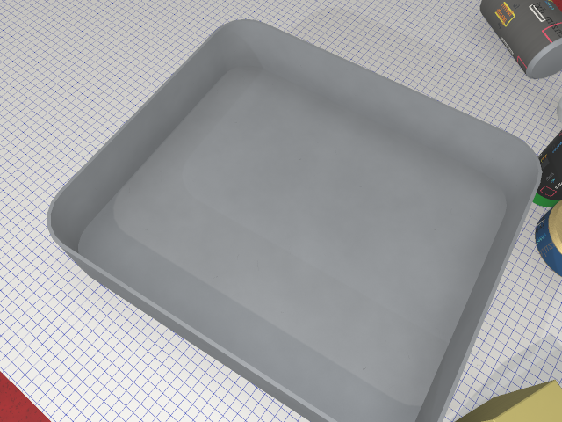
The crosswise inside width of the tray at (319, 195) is 0.307 m.
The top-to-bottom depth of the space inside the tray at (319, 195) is 0.066 m.
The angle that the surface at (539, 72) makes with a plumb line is 0 degrees.
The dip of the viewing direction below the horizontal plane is 62 degrees.
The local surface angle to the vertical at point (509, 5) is 37 degrees.
